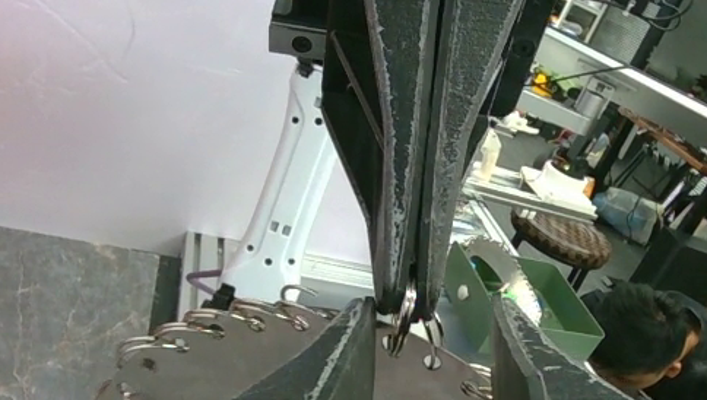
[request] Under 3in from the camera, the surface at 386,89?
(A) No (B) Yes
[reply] (A)
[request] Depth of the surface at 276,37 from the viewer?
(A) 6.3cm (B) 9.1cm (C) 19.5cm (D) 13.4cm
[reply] (C)
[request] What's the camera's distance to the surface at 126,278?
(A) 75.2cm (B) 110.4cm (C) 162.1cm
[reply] (A)
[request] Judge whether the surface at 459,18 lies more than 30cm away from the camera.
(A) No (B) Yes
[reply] (A)
